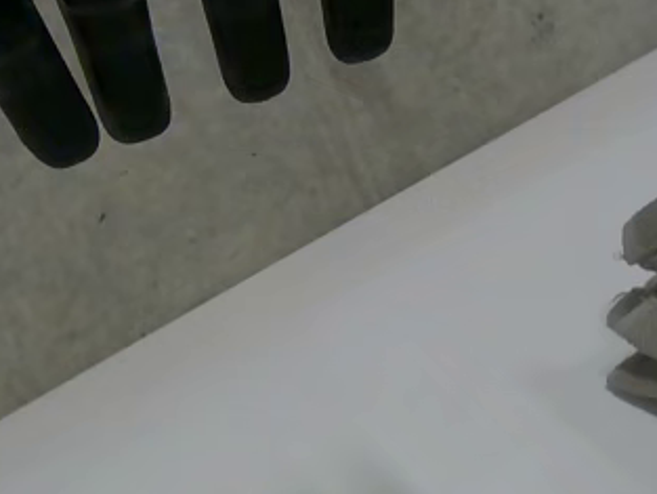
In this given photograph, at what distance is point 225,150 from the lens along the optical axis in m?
0.683

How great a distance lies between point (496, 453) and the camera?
303mm

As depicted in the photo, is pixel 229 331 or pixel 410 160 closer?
pixel 229 331

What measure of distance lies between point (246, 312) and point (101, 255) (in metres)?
0.137

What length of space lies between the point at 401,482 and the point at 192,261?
15.97 inches

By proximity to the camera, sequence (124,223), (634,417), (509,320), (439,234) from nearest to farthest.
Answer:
(634,417) → (509,320) → (439,234) → (124,223)

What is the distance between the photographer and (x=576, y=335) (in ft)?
1.175

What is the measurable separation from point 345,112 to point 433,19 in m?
0.112

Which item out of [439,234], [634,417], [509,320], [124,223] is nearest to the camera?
[634,417]

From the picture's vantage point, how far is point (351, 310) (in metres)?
0.513

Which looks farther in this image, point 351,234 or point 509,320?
point 351,234

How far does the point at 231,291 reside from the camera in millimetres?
678

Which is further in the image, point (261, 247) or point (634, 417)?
point (261, 247)

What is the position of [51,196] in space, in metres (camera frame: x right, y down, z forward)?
(-0.212, -0.038, 0.646)

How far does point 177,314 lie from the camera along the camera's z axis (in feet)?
2.243

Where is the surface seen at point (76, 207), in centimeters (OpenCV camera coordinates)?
(-19.5, -3.0, 65.2)

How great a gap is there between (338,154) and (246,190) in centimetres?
8.6

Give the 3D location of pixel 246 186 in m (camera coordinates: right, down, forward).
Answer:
(-0.067, -0.049, 0.692)

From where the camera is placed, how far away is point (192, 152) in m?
0.675

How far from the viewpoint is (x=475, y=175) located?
66.8 cm

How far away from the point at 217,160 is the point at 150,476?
0.322 metres

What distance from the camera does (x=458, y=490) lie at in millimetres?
291
